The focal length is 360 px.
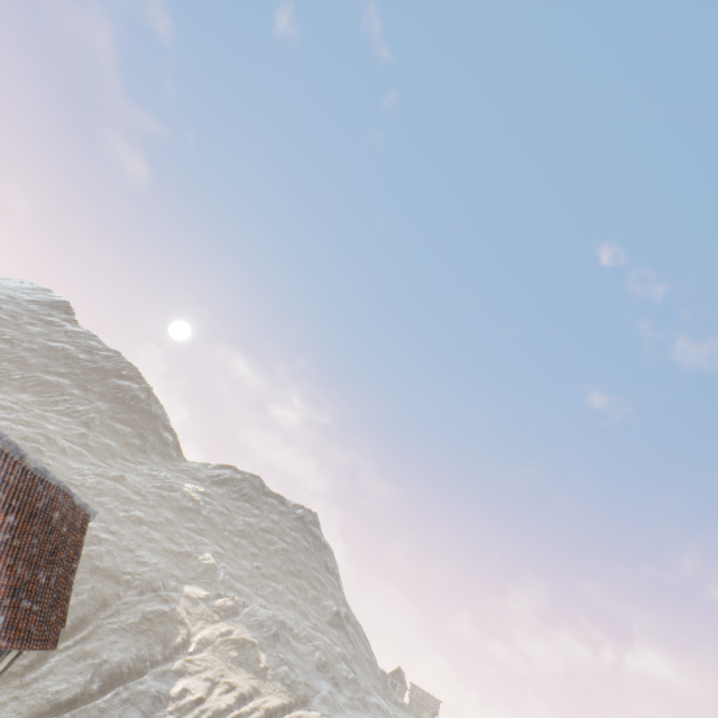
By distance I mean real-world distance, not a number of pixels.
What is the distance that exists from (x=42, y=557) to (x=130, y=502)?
2459 inches

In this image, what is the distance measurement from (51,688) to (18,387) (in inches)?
2936

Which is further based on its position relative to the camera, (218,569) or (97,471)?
(97,471)

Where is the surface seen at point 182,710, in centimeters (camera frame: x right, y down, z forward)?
(-1457, 2899, 2959)

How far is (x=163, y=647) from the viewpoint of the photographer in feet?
116

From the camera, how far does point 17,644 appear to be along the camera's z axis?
8781 mm

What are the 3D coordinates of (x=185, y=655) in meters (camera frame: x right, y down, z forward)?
(-17.82, 30.51, 36.91)

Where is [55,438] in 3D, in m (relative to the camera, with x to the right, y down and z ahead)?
(-53.73, 14.00, 63.56)

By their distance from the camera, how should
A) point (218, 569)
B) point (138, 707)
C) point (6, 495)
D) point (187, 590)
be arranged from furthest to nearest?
point (218, 569) > point (187, 590) > point (138, 707) > point (6, 495)

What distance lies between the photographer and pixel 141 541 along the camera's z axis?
5194 cm

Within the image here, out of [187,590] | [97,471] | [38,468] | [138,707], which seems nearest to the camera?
[38,468]

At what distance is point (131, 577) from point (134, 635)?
989cm

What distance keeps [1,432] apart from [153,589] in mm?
46531

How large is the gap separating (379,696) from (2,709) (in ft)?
223

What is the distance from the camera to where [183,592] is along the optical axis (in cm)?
4728

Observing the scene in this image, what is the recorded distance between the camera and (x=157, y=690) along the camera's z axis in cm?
2984

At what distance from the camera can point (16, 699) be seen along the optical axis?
76.5 ft

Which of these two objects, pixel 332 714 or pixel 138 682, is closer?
pixel 138 682

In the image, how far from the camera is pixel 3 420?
58.5 m

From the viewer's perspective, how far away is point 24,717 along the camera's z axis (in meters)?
22.7

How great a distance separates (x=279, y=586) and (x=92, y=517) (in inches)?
2892

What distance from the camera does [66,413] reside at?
79.1 m

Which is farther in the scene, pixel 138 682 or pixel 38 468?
pixel 138 682
